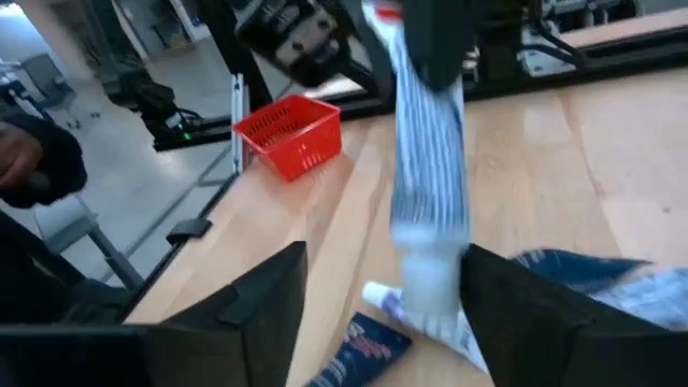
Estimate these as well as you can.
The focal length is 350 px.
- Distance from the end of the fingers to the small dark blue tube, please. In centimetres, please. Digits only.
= 13.4
